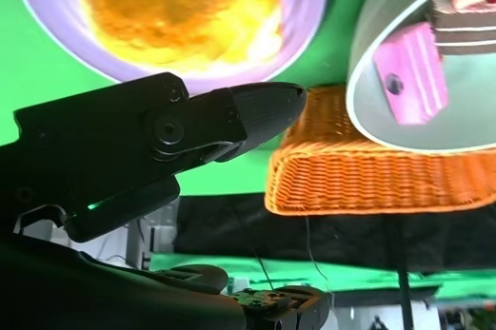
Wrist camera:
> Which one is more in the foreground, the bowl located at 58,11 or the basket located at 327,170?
bowl
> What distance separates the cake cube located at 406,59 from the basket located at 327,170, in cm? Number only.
20.4
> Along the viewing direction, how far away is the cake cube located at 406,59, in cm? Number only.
27.5
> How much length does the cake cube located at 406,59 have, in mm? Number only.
74
